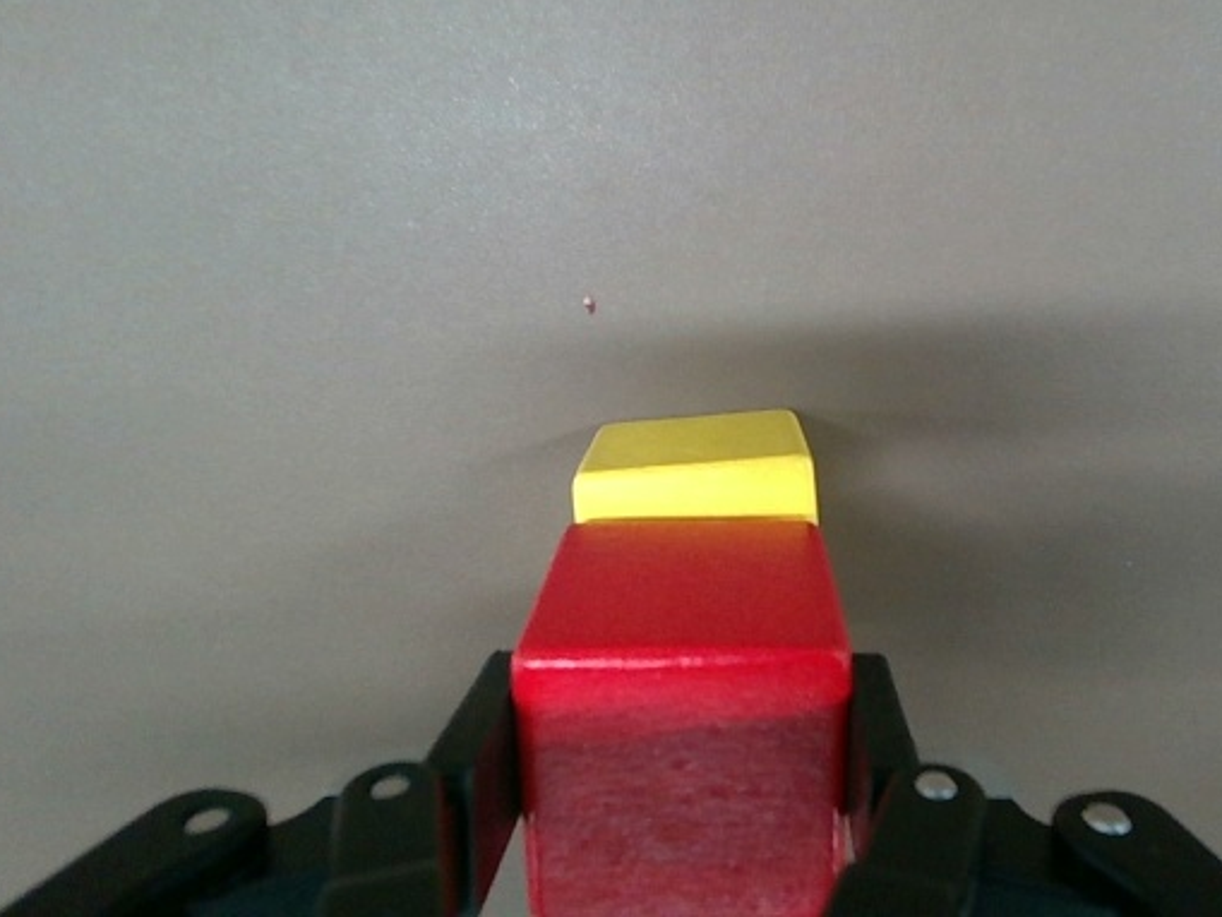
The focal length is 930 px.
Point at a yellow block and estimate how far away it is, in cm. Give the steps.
Location: (692, 466)
Edge pixels: (579, 465), (812, 465)
Size in pixels = 812 - 579 = 233 px
Actual size ≈ 4.8 cm
Distance = focal length · actual size / size in pixels = 930 · 4.8 / 233 = 19.2 cm
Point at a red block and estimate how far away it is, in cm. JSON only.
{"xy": [683, 728], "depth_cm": 13.7}
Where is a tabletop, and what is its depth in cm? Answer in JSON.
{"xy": [738, 54], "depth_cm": 22.3}
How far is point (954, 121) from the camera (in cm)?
22.7
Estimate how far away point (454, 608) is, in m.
0.24
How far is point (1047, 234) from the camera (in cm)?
23.1
